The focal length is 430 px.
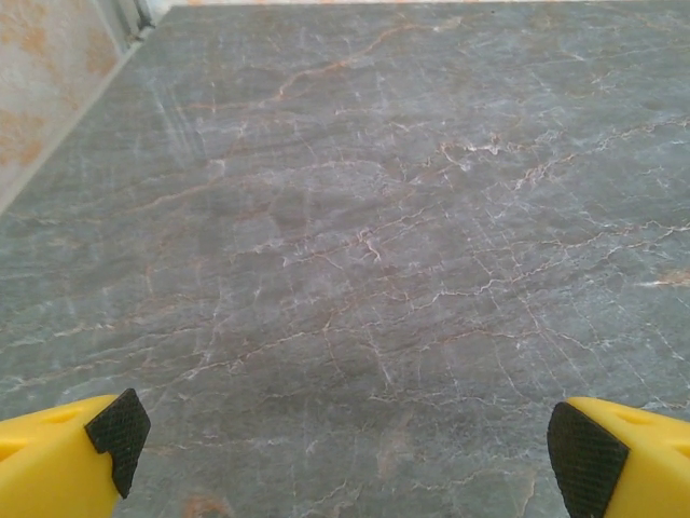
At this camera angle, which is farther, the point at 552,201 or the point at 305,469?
the point at 552,201

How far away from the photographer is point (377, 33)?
1.217 ft

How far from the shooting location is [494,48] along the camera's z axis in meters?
0.345

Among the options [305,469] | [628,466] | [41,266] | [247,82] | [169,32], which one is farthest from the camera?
[169,32]

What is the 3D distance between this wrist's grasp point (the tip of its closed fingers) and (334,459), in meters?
0.083

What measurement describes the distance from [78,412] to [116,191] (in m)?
0.219

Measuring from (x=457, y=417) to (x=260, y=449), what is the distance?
0.081m

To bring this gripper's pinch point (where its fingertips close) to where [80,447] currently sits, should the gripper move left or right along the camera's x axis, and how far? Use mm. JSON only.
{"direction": "left", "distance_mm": 47}

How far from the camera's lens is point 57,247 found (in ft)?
0.788

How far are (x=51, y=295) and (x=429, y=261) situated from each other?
198 millimetres

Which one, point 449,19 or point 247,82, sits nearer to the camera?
point 247,82

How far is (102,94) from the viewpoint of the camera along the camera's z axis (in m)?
0.337

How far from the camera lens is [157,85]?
340 millimetres

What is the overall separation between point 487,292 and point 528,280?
0.023m

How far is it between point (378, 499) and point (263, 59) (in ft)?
1.097

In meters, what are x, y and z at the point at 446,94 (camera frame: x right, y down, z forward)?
(0.078, -0.121, 0.308)

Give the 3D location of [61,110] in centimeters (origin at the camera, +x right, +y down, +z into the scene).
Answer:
(-25.8, -13.9, 39.0)

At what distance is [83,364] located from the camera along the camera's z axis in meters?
0.195

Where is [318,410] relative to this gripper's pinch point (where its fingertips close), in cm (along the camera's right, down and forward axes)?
(-1.0, 2.8, 8.3)

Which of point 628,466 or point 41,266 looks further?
point 41,266

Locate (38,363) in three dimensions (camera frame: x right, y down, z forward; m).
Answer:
(-0.141, 0.048, 0.197)

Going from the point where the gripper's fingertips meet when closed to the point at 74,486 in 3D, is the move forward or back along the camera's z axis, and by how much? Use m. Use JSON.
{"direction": "back", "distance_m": 0.020}

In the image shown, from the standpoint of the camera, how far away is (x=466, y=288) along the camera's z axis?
208 mm

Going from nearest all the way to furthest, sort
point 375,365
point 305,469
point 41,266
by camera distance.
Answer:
point 305,469 → point 375,365 → point 41,266

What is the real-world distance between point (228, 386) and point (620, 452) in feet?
0.494

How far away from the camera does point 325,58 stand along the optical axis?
350mm

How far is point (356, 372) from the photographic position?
18.5 cm
